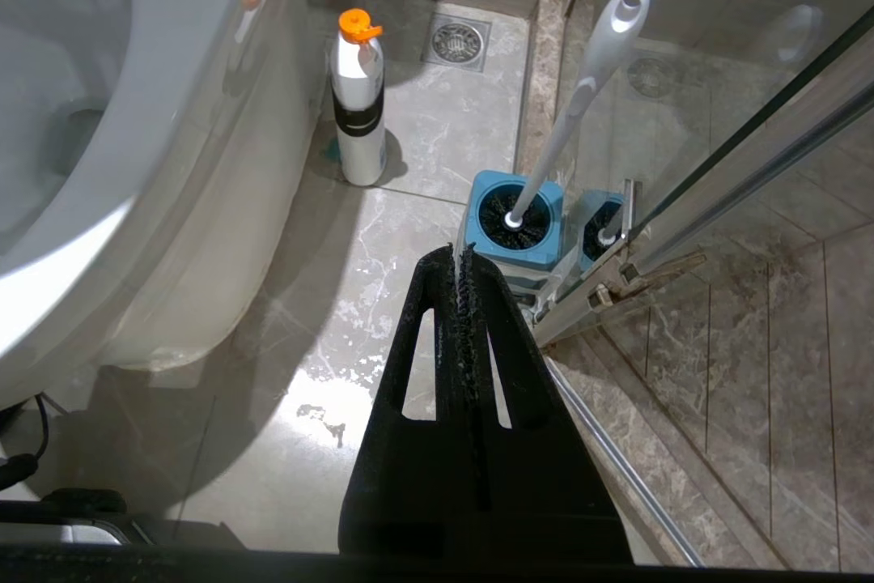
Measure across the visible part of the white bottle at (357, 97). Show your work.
Real size ≈ 5.7 cm
Edges: (332, 98), (383, 97)
Size in the image = √((383 - 332)² + (98 - 97)²) = 51 px
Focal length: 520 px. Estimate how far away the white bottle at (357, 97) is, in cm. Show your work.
Distance = focal length × real size / size in the image = 520 × 5.7 / 51 = 58.1 cm
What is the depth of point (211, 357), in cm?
68.2
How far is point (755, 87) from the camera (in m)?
0.252
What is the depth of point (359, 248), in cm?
72.9
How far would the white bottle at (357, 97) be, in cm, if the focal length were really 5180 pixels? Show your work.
Distance = focal length × real size / size in the image = 5180 × 5.7 / 51 = 578.9 cm
